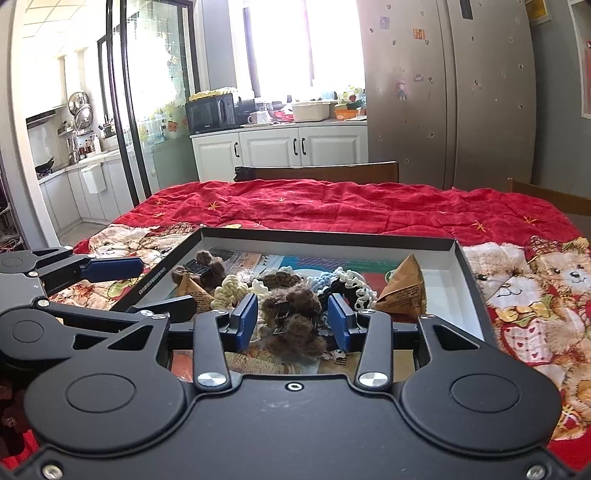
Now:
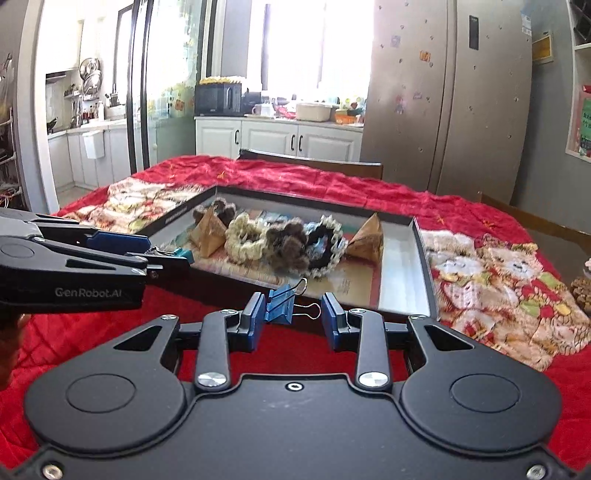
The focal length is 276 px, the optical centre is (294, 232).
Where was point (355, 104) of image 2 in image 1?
[353, 97]
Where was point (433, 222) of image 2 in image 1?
[472, 232]
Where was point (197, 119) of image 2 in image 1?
[193, 137]
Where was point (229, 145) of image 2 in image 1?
[230, 159]
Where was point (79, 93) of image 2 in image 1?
[72, 129]
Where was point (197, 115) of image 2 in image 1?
[192, 133]
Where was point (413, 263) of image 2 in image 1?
[463, 304]
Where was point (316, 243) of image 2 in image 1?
hidden
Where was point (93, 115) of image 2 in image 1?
[90, 149]
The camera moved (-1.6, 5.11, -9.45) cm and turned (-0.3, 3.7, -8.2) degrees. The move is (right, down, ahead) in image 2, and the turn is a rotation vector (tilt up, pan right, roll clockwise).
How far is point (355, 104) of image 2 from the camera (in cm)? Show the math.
In image 1: (353, 97)
Lens distortion: too large to triangulate
Depth by eye: about 178.2 cm
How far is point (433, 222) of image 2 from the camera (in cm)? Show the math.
In image 1: (472, 232)
Lens distortion: too large to triangulate
Depth by eye: about 44.8 cm
